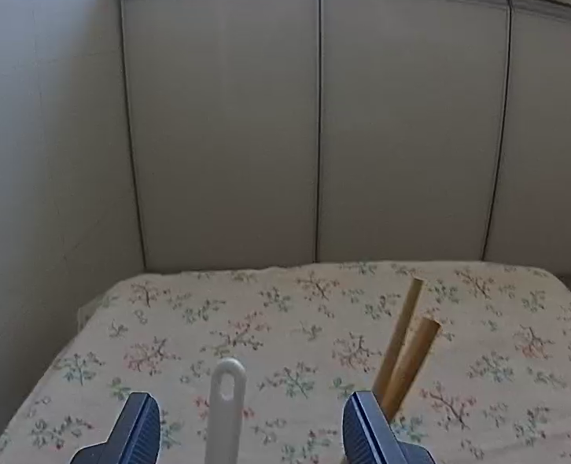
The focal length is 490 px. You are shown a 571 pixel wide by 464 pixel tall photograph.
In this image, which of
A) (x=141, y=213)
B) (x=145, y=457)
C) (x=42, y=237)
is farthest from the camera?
(x=141, y=213)

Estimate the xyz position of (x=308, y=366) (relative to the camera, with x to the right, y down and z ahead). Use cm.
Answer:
(2.2, 12.5, 44.0)

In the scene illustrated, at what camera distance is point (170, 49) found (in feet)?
2.999

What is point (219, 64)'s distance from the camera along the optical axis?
926 millimetres

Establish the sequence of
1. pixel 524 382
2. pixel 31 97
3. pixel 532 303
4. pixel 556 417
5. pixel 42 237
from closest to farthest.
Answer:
pixel 556 417 → pixel 524 382 → pixel 532 303 → pixel 31 97 → pixel 42 237

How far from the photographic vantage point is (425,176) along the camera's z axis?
1.009 meters

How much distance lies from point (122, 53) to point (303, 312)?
70.4 cm

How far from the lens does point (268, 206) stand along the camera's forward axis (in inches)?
41.08

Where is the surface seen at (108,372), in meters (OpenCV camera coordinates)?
(-0.163, 0.128, 0.412)

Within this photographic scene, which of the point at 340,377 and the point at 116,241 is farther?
the point at 116,241

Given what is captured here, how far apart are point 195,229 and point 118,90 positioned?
35.1 cm

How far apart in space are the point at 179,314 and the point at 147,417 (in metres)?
0.417

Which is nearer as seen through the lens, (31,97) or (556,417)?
(556,417)

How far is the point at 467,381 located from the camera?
1.376 feet

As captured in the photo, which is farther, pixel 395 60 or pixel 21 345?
pixel 395 60

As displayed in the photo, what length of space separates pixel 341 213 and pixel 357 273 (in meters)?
0.470

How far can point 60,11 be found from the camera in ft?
2.090

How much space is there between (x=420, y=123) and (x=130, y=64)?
60.7 centimetres

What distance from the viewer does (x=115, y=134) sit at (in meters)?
0.909

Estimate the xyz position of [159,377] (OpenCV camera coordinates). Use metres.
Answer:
(-0.115, 0.133, 0.419)

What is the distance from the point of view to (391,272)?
0.583m

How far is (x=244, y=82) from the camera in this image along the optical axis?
0.942 m

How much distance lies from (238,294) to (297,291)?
68 mm
